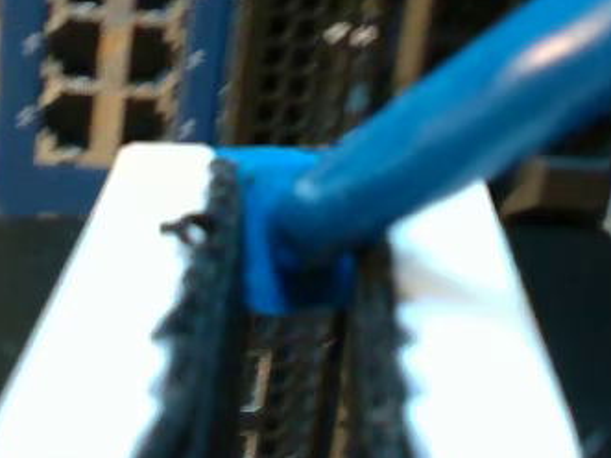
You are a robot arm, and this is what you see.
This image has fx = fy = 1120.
Give me the depth of the spot at pixel (45, 379). [centimetres] Reply in plain English.
Answer:
About 7.3 cm.
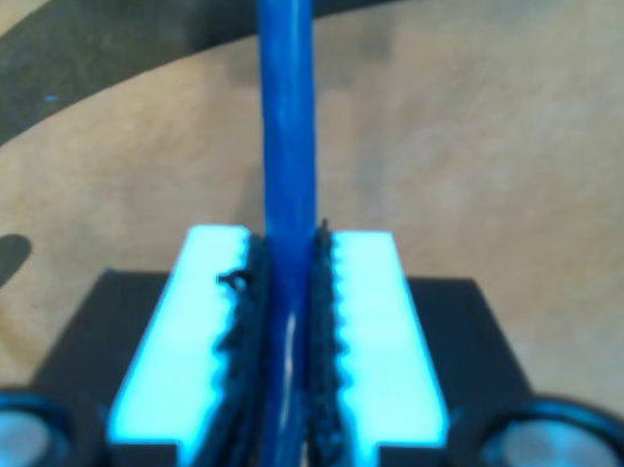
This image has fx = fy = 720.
Give me the depth of the spot at pixel (539, 126). [centimetres] Reply in plain English.
Answer:
About 14.9 cm.
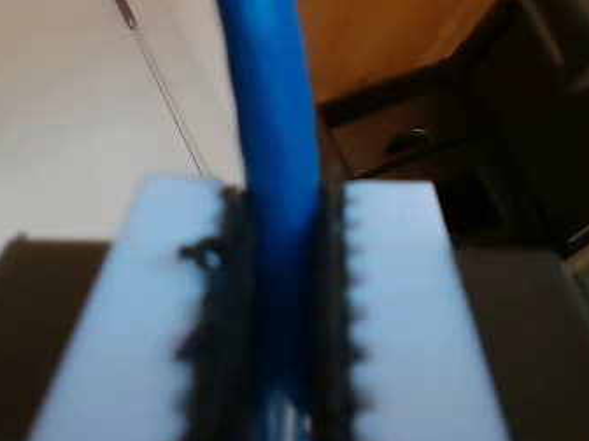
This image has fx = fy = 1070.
Give me the depth of the spot at pixel (440, 424). [centimetres] Reply in plain English.
Answer:
About 7.4 cm.
